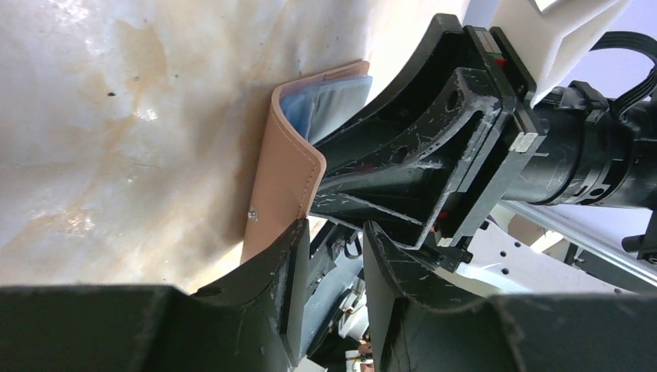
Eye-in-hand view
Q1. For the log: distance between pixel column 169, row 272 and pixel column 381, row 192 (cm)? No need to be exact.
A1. 11 cm.

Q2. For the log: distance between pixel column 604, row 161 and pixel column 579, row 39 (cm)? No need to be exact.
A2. 6 cm.

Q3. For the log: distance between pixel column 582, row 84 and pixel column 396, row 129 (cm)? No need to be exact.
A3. 9 cm.

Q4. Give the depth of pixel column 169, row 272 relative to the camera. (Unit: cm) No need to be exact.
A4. 16 cm.

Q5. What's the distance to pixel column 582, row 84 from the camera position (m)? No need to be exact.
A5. 0.16 m.

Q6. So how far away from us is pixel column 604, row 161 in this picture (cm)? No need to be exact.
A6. 15 cm.

